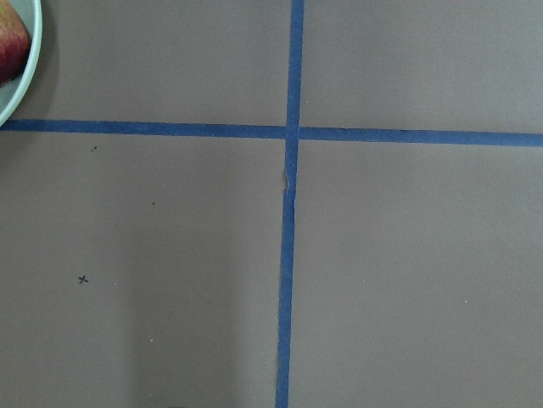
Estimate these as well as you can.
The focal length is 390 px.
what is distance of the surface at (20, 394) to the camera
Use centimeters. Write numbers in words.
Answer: Thirty-three centimetres.
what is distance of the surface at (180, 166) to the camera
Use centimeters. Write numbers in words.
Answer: Thirty-two centimetres.
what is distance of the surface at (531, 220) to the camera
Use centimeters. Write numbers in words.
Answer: Thirty-two centimetres.
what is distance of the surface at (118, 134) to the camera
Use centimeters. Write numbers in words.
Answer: Thirty-two centimetres.
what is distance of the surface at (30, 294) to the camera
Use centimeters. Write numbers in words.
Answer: Thirty-three centimetres.
